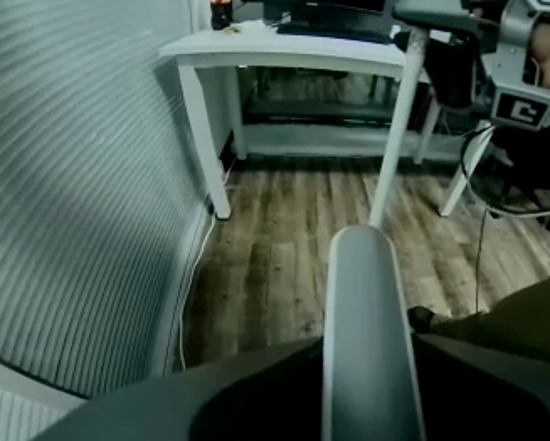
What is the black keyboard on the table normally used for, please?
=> It is normally used for typing text and commands into a computer.
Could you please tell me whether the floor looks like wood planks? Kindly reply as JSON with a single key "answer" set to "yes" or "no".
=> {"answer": "yes"}
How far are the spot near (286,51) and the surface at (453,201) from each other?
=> 40.2 inches.
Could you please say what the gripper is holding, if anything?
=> Nothing that can be seen
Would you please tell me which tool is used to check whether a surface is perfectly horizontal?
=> A spirit level
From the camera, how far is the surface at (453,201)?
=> 41.3 inches.
